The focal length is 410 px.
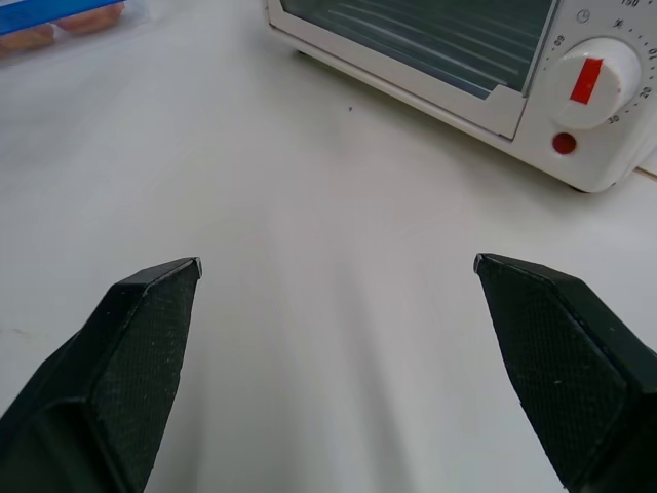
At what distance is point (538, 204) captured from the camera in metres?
0.242

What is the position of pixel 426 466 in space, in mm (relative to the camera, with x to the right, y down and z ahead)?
(41, 86, 156)

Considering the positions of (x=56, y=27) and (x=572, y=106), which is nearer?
(x=572, y=106)

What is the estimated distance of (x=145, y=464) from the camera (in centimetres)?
7.0

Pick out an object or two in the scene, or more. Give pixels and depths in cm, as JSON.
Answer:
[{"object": "container", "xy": [61, 15], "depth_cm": 39.8}]

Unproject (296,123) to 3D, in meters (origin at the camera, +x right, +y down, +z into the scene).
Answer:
(-0.020, -0.096, 0.321)

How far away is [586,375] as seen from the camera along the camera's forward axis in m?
0.064

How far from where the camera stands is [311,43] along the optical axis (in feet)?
1.098

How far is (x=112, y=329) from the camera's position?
65mm

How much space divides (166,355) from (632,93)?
217mm

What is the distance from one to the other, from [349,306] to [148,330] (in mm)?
143

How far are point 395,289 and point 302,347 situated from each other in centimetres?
5.7

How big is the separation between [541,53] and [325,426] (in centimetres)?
20.8

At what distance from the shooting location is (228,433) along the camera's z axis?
0.169 metres

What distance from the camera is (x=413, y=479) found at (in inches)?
6.05

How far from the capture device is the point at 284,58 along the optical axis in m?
0.398

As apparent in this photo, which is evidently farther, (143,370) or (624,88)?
(624,88)

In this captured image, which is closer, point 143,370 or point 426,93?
point 143,370
